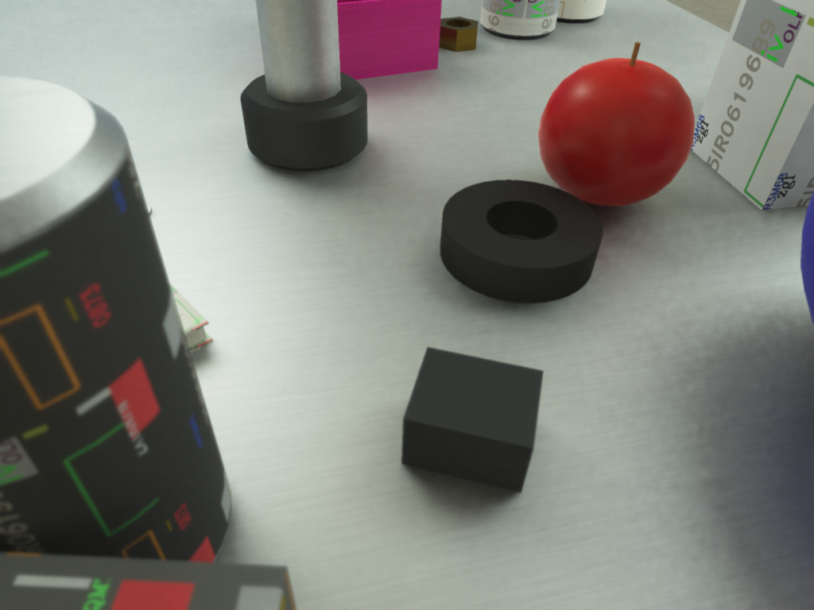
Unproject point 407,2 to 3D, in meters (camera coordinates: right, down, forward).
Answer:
(0.000, -0.211, 0.423)

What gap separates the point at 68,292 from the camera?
9.5 cm

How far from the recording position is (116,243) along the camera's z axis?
0.102 metres

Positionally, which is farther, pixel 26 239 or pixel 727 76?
pixel 727 76

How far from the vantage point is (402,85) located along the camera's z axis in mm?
437

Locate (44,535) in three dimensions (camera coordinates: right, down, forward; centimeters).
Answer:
(-7.0, 4.5, 11.7)

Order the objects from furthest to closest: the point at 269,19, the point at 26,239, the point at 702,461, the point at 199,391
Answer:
the point at 269,19 → the point at 702,461 → the point at 199,391 → the point at 26,239

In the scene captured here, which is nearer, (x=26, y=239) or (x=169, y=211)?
(x=26, y=239)

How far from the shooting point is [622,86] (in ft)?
0.900

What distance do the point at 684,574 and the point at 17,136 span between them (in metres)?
0.191

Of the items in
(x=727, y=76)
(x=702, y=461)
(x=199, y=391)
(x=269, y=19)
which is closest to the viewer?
(x=199, y=391)

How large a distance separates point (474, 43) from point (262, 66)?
172 mm

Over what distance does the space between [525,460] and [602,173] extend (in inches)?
6.32

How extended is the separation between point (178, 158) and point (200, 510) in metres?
0.249

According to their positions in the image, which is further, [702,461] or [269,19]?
[269,19]

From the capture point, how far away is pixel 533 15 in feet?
1.654

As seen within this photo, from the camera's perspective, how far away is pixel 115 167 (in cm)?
10.0

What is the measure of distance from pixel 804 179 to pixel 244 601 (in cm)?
33.3

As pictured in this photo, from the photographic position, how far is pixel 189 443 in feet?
0.460

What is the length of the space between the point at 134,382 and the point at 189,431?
0.094ft

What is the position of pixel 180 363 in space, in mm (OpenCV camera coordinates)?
(-49, 13, 132)

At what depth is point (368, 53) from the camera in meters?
0.434

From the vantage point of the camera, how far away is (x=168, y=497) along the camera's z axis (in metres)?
0.137
